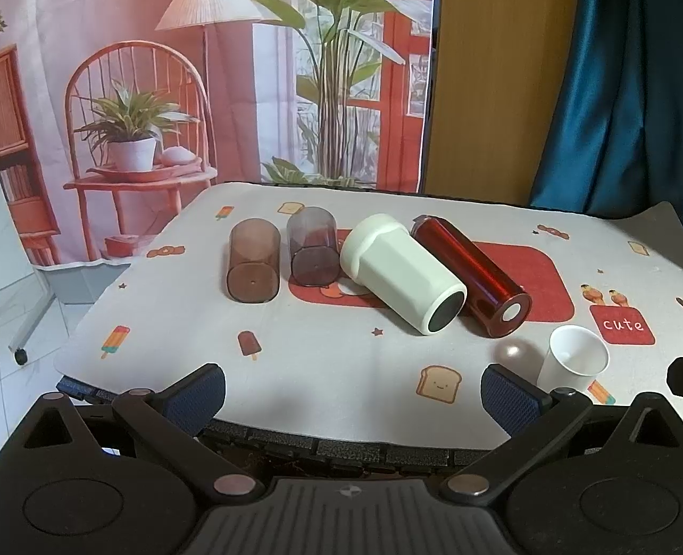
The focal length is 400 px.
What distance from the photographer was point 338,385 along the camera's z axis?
1.241 feet

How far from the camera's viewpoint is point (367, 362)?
0.403 m

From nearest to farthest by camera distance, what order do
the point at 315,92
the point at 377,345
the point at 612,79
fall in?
the point at 377,345, the point at 612,79, the point at 315,92

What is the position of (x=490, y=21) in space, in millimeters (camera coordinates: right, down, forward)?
(289, -501, 618)

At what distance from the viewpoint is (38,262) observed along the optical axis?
1009mm

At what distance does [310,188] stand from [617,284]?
22.62 inches

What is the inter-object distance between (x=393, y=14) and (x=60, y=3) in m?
0.795

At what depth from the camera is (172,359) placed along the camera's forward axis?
1.290 feet

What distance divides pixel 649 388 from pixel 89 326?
0.682m

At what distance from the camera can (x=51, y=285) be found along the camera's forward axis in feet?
3.586

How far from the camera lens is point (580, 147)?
60.6 cm

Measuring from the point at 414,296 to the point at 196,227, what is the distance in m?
0.398

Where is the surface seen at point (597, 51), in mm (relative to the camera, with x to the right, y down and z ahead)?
(433, -384, 489)

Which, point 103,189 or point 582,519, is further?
point 103,189

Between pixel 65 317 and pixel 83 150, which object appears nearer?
pixel 83 150

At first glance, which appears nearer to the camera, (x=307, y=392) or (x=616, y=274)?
(x=307, y=392)

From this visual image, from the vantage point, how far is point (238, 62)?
759mm

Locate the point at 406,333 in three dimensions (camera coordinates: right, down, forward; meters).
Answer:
(0.072, 0.063, 0.436)

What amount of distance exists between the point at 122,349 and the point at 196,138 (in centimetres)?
62.9

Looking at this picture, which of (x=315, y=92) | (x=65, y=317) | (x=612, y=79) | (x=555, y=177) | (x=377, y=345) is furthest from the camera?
(x=65, y=317)

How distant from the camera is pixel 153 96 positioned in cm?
78.3

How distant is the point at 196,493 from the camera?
0.057 metres

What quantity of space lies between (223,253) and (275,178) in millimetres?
429
